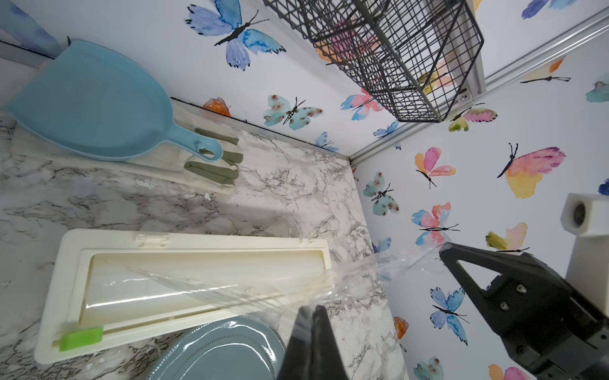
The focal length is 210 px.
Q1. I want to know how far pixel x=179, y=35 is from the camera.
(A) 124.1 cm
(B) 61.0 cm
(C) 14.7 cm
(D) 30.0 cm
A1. D

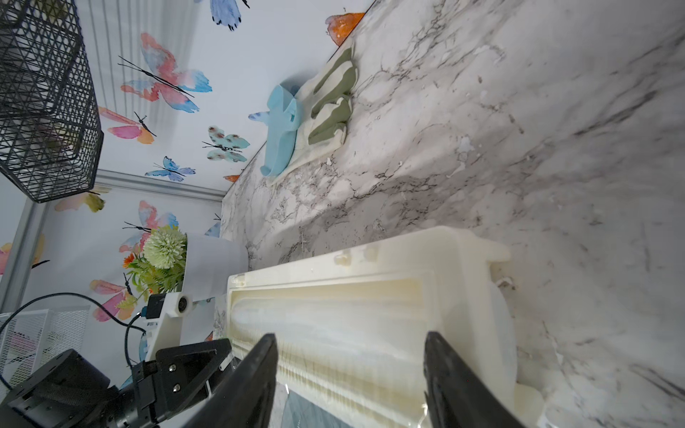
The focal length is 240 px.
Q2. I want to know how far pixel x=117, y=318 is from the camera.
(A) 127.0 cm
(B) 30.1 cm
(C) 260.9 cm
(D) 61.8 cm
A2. D

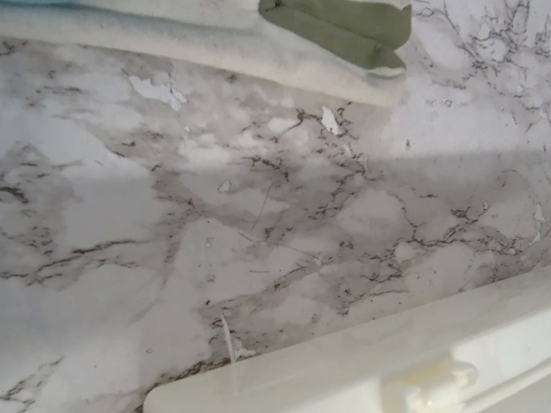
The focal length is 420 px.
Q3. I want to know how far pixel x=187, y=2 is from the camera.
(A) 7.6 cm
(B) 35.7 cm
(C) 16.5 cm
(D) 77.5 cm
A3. C

